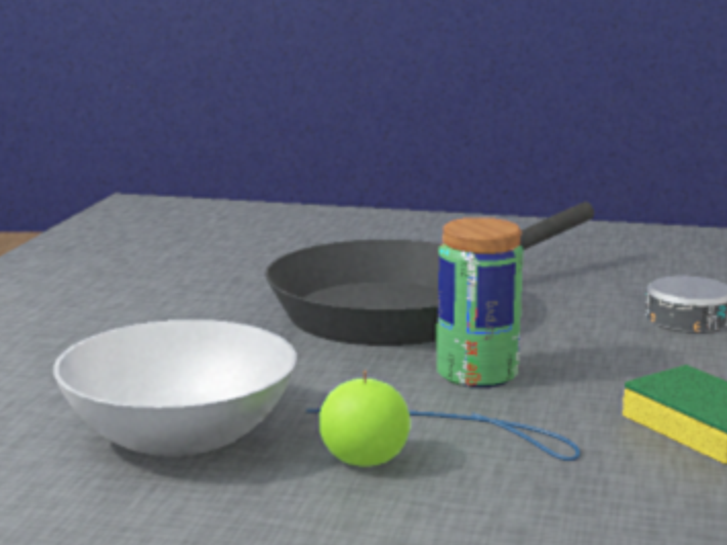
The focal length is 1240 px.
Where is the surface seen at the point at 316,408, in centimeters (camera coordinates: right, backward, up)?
(-3.9, -101.7, -11.2)

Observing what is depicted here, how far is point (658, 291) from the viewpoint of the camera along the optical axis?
47.77 inches

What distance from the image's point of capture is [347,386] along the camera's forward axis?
3.000ft

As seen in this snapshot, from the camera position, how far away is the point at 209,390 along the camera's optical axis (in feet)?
3.375

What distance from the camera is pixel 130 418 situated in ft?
2.889

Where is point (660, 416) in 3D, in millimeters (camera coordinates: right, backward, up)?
(234, -974, -114)

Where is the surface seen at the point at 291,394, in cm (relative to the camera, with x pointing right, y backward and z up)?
(-6.1, -105.6, -10.4)

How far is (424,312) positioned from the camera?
1142mm

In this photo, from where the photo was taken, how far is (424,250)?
1.346m

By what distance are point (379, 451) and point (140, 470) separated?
0.180m

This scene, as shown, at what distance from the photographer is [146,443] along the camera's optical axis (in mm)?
900

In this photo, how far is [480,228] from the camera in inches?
41.44

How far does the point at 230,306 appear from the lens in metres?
1.282
